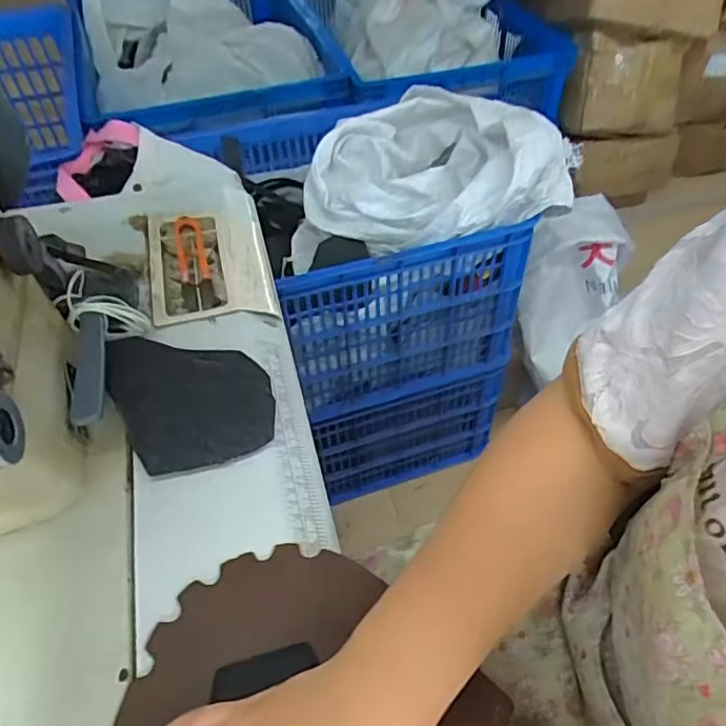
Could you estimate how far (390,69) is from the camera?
57.37 inches

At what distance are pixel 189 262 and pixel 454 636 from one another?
0.41m

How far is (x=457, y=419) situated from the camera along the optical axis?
1.08 meters

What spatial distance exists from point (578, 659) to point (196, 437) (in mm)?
311

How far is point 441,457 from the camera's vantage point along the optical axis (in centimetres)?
115.7

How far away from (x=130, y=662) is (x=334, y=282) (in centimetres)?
50.3

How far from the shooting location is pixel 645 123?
150.4 centimetres

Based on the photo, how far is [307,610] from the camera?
35.2 centimetres

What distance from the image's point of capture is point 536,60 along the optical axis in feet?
4.76

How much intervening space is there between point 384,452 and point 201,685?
0.77 meters

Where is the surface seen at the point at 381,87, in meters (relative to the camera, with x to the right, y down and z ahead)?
(0.039, -0.564, 1.234)

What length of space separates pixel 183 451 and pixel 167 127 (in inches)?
39.63

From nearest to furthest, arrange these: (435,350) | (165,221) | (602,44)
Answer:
(165,221) < (435,350) < (602,44)

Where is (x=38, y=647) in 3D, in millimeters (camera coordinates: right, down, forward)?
(-180, 159, 349)

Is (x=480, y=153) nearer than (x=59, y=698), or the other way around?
(x=59, y=698)

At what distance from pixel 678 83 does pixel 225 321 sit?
1454 millimetres

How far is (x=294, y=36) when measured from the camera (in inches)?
52.43

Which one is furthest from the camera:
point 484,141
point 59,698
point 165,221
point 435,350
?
point 435,350

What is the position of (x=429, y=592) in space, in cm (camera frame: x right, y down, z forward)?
(3.4, 11.7, 30.3)

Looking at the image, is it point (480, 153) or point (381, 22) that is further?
point (381, 22)

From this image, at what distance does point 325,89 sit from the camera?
124.2 centimetres

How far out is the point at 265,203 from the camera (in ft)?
3.28
